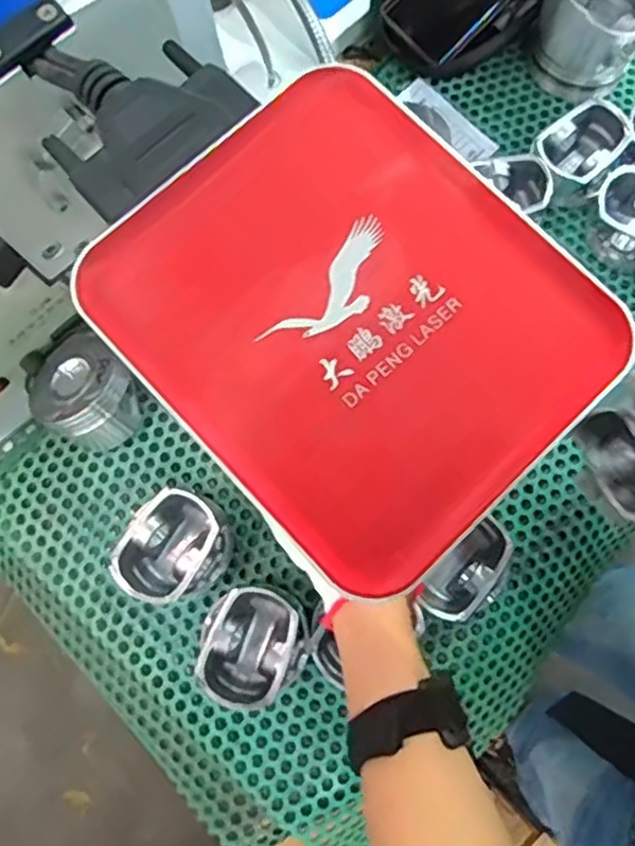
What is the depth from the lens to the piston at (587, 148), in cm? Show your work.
Opposite edges: (550, 170), (621, 110)
True size across the view ≈ 7.8 cm
Apparent size = √((621 - 550)² + (170 - 110)²) = 93 px
Focal length ≈ 690 px
Depth = focal length · true size / apparent size = 690 · 7.8 / 93 = 57.9 cm
